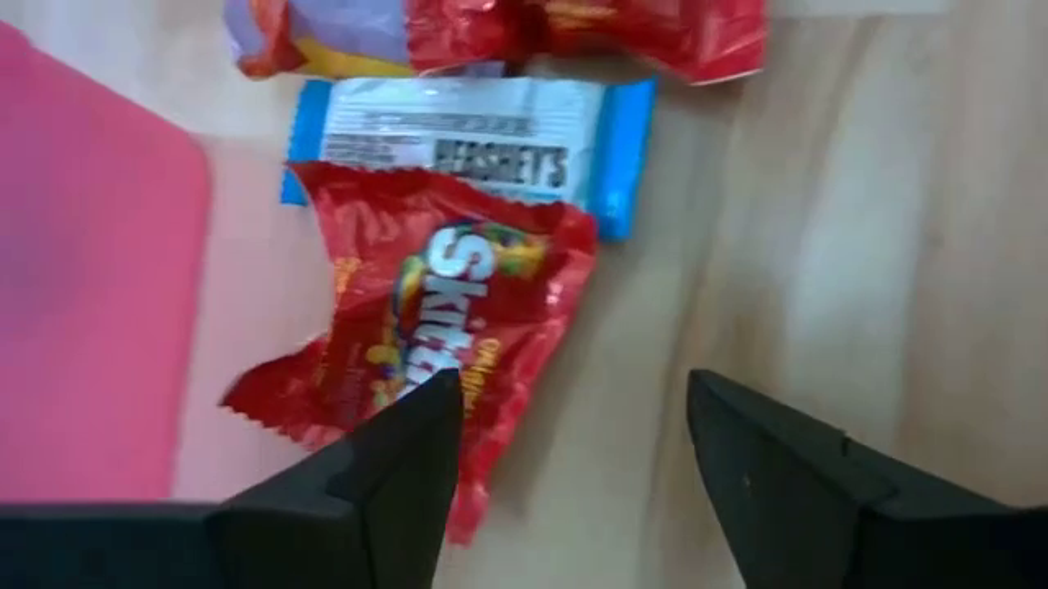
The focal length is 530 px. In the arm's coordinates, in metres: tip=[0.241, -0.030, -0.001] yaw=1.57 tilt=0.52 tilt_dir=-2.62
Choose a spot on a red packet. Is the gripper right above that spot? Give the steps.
Red packet: at (700, 38)
Where the gripper would land: (586, 389)
Gap right in the image ≈ 0.027 m
Gap up in the image ≈ 0.071 m
Image right, in the arm's axes = (cos(yaw), sin(yaw)) = (cos(1.57), sin(1.57)) = (0.001, 1.000)
Image up, in the arm's axes = (-sin(yaw), cos(yaw)) = (-1.000, 0.001)
Move = gap right × image right + gap up × image up = 0.027 × (0.001, 1.000) + 0.071 × (-1.000, 0.001) = (-0.071, 0.027) m
Goal = tip + move = (0.241, -0.030) + (-0.071, 0.027) = (0.170, -0.003) m
Length of the move = √((-0.071)² + 0.027²) = 0.076 m
Lined up (within 0.02 m)? 0.076 ≥ 0.02, so no
